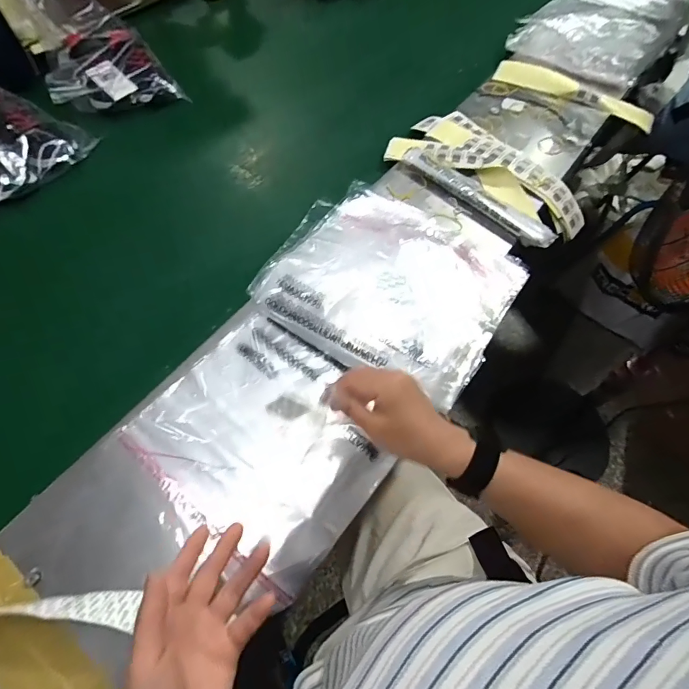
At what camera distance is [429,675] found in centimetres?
19.0

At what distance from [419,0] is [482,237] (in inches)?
28.69

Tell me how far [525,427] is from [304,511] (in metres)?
1.084

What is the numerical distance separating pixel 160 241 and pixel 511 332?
110.8cm

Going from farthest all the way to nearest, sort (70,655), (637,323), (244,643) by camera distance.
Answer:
(637,323) > (70,655) > (244,643)

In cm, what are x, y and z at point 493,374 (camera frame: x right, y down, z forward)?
(48.2, 9.8, 136.1)

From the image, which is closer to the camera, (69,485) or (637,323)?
(69,485)

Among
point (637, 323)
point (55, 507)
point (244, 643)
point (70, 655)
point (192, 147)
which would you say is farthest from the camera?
point (637, 323)

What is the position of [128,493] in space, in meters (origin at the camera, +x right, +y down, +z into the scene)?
(-0.225, 0.155, 0.444)

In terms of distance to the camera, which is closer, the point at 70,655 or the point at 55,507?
the point at 70,655

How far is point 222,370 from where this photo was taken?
1.689 feet

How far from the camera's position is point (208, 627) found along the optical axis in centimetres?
32.7

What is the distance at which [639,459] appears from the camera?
127.5 cm

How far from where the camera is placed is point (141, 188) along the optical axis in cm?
71.4

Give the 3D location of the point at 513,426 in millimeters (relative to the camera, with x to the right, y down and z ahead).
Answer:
(538, 261, 1343)

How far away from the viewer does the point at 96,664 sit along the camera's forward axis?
0.379 m

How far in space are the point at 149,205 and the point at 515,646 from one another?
0.742 m

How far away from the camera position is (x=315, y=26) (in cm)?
98.0

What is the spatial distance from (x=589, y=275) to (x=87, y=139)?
1.377 meters

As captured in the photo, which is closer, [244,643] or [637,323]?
[244,643]

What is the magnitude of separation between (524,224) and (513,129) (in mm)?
251

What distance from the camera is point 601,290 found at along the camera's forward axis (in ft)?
4.282

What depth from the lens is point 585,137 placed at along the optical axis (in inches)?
30.15
